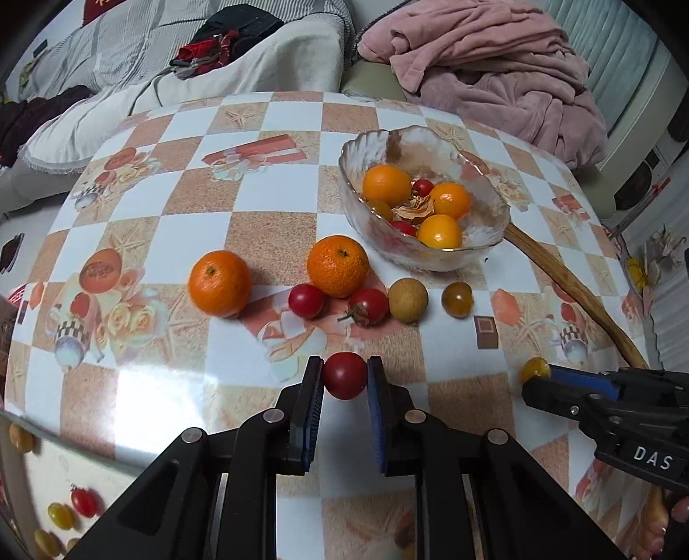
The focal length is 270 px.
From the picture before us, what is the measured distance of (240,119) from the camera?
0.258m

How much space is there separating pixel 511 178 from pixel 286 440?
36.1 centimetres

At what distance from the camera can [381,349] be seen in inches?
6.14

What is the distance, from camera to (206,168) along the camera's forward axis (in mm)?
216

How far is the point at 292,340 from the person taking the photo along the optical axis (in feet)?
0.498

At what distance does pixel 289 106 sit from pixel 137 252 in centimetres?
23.6

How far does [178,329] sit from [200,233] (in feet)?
0.245

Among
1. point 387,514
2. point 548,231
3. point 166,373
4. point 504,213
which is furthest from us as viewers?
point 548,231

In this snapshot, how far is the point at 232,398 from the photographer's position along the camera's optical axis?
130mm

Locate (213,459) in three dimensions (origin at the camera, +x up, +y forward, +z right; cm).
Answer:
(-5.3, 6.0, -3.9)

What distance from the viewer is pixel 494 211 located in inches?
7.06

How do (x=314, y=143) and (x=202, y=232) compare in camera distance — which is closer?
(x=202, y=232)

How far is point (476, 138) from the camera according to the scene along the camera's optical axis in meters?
0.304

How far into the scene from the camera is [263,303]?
0.527 ft

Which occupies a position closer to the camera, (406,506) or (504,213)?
(406,506)

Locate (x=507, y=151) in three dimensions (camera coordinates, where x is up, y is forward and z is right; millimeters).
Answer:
(192, 310, 237)

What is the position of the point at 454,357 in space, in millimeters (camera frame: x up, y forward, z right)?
(-49, 159, 71)

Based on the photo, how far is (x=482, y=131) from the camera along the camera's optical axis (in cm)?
31.6

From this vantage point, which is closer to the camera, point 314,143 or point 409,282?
point 409,282

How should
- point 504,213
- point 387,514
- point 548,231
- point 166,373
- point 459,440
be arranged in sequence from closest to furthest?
point 459,440 < point 387,514 < point 166,373 < point 504,213 < point 548,231

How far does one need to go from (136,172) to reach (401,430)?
0.323 metres

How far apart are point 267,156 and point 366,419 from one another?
234 millimetres

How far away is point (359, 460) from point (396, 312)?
0.288ft
